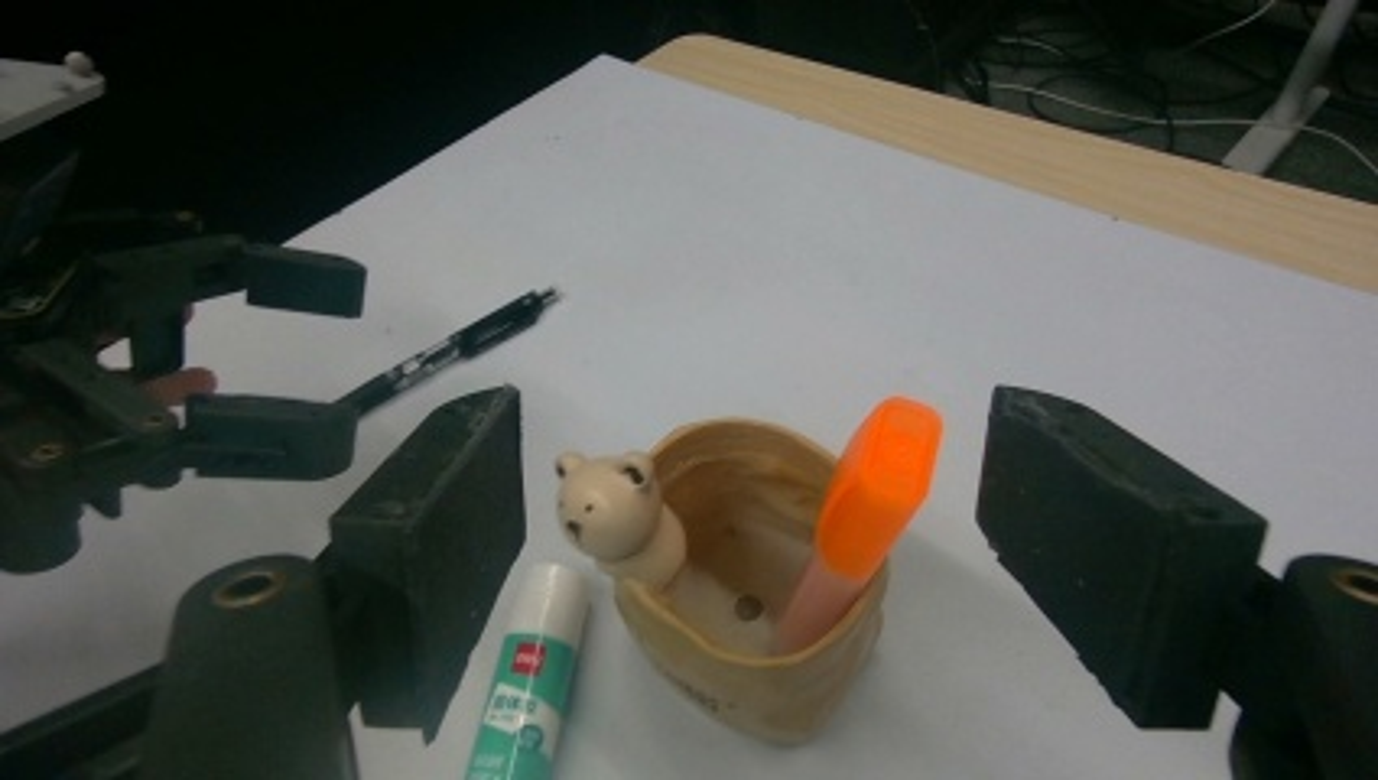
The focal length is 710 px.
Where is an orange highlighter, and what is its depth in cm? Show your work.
Location: (862, 502)
Edges: (820, 512), (893, 549)
Apparent span = √((893 - 820)² + (549 - 512)²) = 82 px
Physical span ≈ 1.7 cm
Distance from the camera = focal length × physical span / apparent span = 710 × 1.7 / 82 = 14.7 cm
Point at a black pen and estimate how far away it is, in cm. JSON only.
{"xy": [456, 346], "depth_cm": 35.5}
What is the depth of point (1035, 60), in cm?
157.4
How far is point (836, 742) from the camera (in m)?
0.219
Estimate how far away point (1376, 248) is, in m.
0.335
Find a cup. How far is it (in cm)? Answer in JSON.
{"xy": [765, 667], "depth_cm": 16.5}
